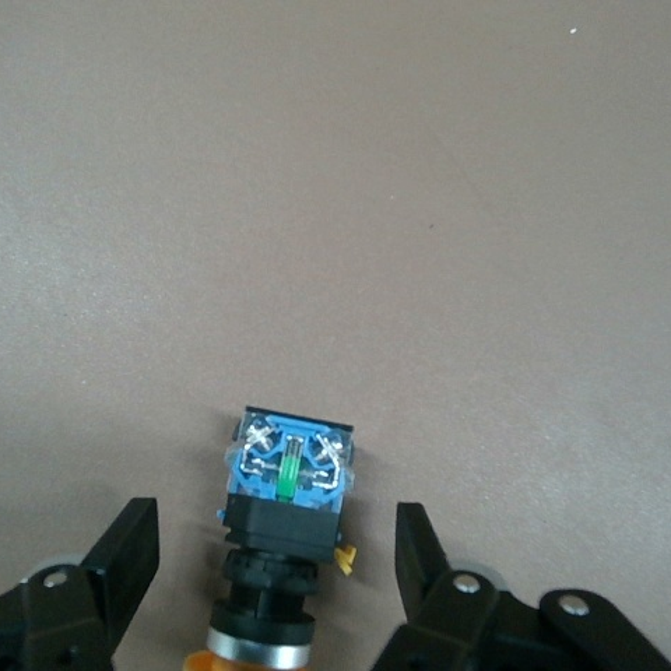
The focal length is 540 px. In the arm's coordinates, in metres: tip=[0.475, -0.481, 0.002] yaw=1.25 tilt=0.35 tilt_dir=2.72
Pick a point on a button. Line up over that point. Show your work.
Button: pixel (285, 510)
Spot straight below the gripper: (276, 546)
Gap right in the picture ≈ 0.003 m
Gap up in the picture ≈ 0.011 m
Picture right, in the arm's axes = (cos(yaw), sin(yaw)) = (cos(1.25), sin(1.25)) = (0.315, 0.949)
Picture up, in the arm's axes = (-sin(yaw), cos(yaw)) = (-0.949, 0.315)
Move = gap right * picture right + gap up * picture up = 0.003 * (0.315, 0.949) + 0.011 * (-0.949, 0.315) = (-0.009, 0.006) m
Target = tip + move = (0.475, -0.481) + (-0.009, 0.006) = (0.466, -0.475) m
Distance to move = sqrt((-0.009)^2 + 0.006^2) = 0.011 m
Lined up already (within 0.02 m)? 0.011 < 0.02, so yes
